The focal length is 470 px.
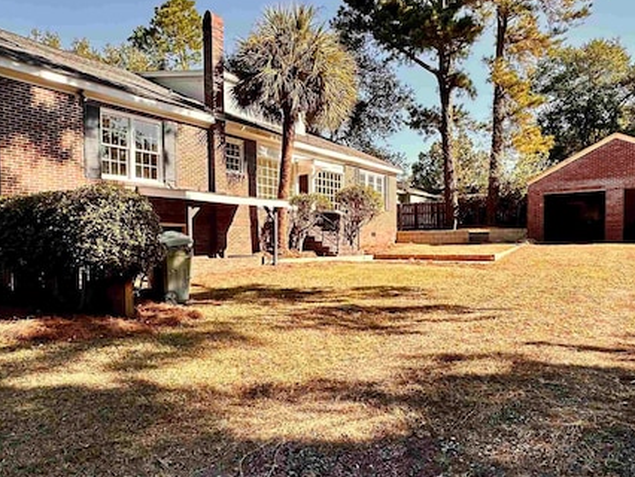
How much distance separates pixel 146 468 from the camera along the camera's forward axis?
8.85ft

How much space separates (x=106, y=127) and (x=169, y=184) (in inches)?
82.6

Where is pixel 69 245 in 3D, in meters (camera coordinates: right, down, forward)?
(-3.52, 0.10, 6.49)

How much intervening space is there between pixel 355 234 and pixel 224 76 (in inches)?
281

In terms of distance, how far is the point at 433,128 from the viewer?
2818 centimetres

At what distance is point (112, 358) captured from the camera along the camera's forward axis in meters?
5.01

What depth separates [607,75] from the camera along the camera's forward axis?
35.3m

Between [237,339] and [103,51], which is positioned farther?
[103,51]

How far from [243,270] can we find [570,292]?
7562 mm

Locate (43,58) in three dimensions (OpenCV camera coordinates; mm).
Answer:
(-6564, -4282, 11181)

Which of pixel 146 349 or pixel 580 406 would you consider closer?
pixel 580 406

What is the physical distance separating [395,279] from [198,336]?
5617 mm

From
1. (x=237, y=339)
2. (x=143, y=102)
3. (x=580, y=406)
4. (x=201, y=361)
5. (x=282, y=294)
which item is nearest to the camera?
(x=580, y=406)

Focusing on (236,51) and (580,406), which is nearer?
(580,406)

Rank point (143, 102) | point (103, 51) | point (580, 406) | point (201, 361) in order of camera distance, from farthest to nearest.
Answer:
point (103, 51), point (143, 102), point (201, 361), point (580, 406)

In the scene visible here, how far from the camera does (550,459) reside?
272 cm

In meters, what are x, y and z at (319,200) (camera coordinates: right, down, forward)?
(0.05, -1.28, 16.16)

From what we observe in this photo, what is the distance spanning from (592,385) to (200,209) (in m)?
11.7

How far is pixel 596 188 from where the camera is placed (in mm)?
19103

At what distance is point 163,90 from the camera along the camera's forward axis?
1536 cm

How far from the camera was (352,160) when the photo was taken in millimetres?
20380

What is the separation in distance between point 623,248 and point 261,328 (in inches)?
540

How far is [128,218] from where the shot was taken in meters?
6.80
